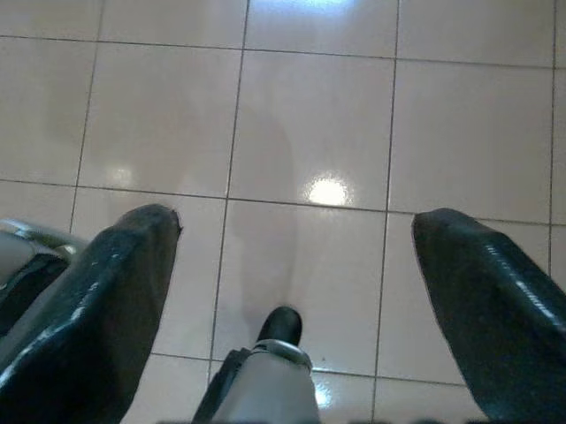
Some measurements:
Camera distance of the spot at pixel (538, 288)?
The camera is 6.1 cm from the spot at pixel (538, 288).
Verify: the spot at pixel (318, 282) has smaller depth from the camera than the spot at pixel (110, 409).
no
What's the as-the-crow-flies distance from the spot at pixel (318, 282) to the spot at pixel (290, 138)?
Best guess: 27.3 cm.
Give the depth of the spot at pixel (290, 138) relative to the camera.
It's 67.7 cm away.
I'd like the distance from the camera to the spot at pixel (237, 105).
It's about 68.2 cm away.
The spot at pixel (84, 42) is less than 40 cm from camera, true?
no
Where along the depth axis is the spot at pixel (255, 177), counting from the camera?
Its depth is about 67.0 cm.
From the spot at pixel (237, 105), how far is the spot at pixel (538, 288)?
approx 66.8 cm
